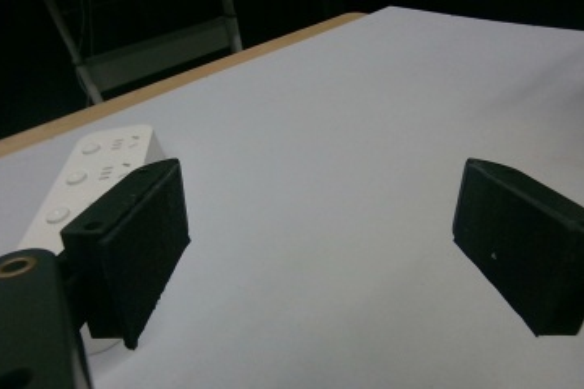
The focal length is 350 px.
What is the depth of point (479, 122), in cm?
33.1
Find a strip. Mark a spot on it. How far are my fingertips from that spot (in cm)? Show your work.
Where the fingertips would meet: at (328, 200), depth ~ 11.2 cm
Strip: at (91, 179), depth ~ 26.9 cm
Forward = object depth - fingertip depth = 26.9 - 11.2 = 15.7 cm
Right of the fingertips ~ -16.8 cm
Down from the fingertips ~ -1.4 cm
Total distance = sqrt(forward**2 + right**2 + down**2) = sqrt(15.7**2 + (-16.8)**2 + (-1.4)**2) = 23.0 cm
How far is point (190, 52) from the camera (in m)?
1.94
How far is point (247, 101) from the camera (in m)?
0.41
